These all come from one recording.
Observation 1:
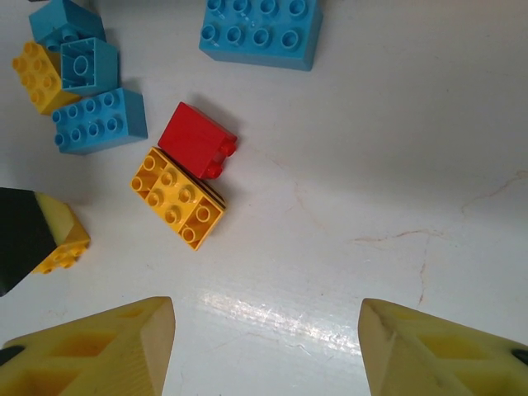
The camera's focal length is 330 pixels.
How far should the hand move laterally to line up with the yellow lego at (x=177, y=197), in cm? left 5.2
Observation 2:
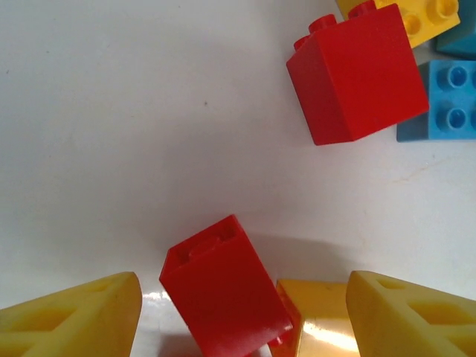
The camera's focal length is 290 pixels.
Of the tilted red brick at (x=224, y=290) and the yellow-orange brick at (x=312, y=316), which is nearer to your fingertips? tilted red brick
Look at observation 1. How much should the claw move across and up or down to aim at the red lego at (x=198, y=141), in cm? left 4.0, then up 1.6
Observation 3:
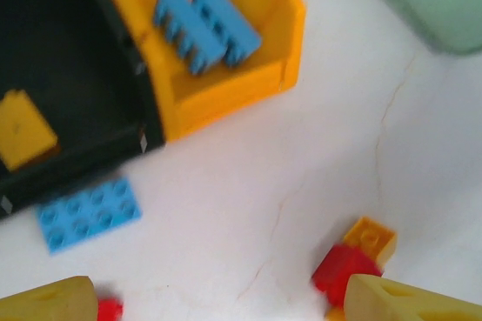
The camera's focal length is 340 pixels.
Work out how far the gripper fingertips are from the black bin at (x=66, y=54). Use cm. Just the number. 23.5
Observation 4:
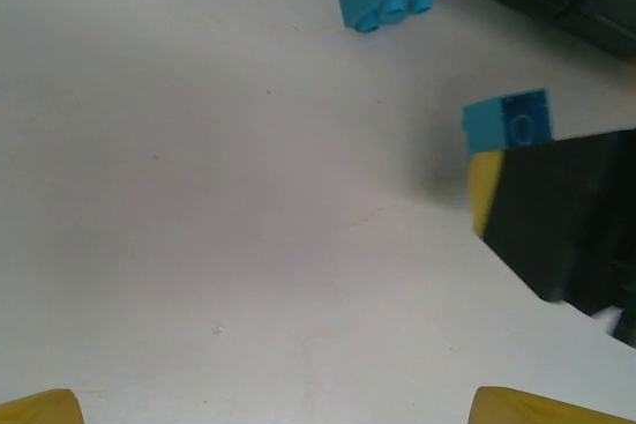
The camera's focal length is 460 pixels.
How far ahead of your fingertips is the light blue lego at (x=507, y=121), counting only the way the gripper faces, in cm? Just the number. 12.3
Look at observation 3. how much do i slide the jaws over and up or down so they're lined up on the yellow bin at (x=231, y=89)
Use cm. right 1.0, then up 1.4
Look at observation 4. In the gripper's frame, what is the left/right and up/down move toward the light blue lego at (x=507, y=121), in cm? right 9.8, then up 3.6
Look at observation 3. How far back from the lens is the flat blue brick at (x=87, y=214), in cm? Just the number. 22.9
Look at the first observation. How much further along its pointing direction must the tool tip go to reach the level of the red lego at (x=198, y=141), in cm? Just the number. 11.8
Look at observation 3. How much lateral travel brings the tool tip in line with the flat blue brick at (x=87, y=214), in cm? left 8.8
